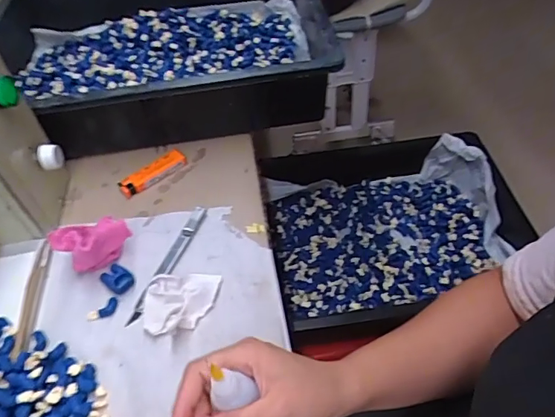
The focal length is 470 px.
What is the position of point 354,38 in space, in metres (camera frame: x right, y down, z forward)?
(0.198, -0.436, 1.199)

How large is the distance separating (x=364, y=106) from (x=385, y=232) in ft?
2.435

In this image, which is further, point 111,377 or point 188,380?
point 111,377

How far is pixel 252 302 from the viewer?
0.424 m

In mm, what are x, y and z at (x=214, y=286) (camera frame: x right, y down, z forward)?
(-59, 73, 436)

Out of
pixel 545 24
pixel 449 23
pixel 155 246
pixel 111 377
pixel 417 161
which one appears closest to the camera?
pixel 111 377

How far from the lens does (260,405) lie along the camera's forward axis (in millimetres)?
284

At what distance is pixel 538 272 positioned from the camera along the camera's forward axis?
354 millimetres

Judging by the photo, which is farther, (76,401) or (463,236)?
(463,236)

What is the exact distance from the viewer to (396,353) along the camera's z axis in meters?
0.341

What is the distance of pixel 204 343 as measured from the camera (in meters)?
0.401

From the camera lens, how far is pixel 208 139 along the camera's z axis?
0.575 m

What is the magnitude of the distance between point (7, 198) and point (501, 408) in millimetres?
428

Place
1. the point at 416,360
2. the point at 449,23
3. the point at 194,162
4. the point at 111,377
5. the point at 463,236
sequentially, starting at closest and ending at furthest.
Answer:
the point at 416,360 → the point at 111,377 → the point at 194,162 → the point at 463,236 → the point at 449,23

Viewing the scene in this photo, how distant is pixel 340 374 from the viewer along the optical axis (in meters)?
0.307

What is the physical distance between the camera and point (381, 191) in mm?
791

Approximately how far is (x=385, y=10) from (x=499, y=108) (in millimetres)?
778

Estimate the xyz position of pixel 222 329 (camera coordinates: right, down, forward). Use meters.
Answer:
(-0.048, 0.106, 0.408)

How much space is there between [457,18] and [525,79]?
1.520ft

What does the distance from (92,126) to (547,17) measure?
1.546m

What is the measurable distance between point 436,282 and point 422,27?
3.058 ft

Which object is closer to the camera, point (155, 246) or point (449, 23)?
point (155, 246)

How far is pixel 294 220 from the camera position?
766mm
